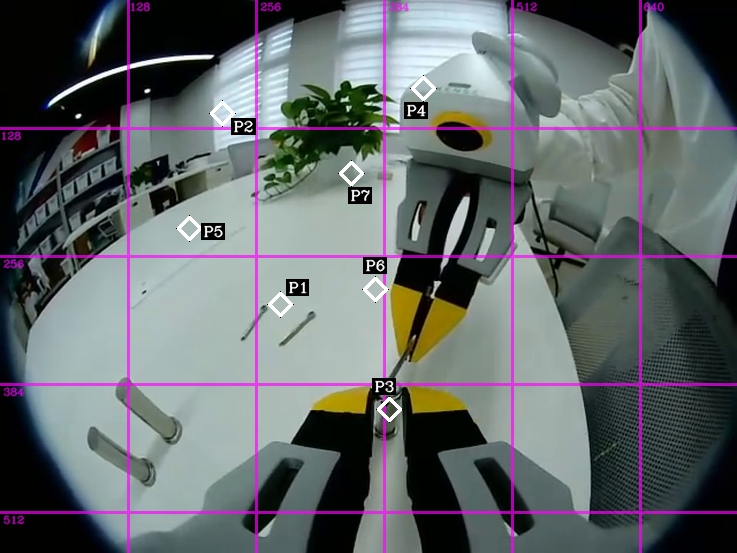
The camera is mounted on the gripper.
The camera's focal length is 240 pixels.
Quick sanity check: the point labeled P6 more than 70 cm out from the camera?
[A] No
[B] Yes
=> [A] No
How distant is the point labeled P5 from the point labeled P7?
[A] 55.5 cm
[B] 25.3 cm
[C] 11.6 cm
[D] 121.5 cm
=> [A] 55.5 cm
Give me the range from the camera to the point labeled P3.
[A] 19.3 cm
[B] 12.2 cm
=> [B] 12.2 cm
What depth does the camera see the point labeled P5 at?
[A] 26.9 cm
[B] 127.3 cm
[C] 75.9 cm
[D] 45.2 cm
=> [D] 45.2 cm
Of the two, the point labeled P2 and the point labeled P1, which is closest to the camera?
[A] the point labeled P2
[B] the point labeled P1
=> [B] the point labeled P1
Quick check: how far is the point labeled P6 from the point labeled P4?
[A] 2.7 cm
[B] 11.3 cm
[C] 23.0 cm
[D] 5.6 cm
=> [C] 23.0 cm
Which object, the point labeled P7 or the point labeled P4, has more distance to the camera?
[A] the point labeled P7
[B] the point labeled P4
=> [A] the point labeled P7
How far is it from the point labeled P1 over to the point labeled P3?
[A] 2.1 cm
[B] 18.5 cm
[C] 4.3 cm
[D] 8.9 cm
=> [B] 18.5 cm
